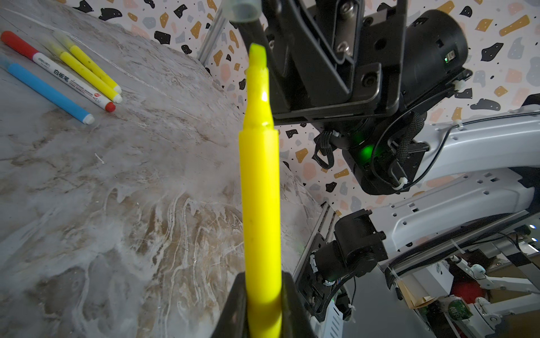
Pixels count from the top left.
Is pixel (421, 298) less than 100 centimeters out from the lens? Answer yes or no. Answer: Yes
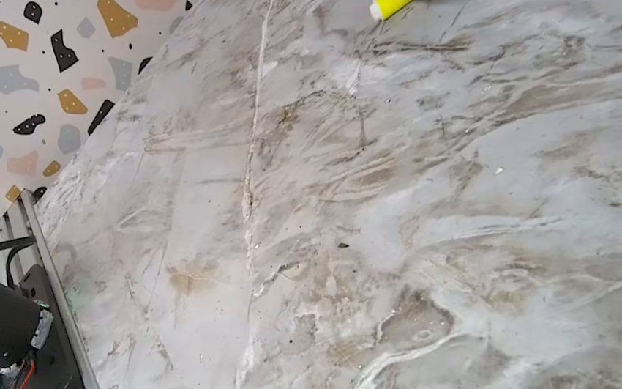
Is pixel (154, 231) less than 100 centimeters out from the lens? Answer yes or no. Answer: Yes
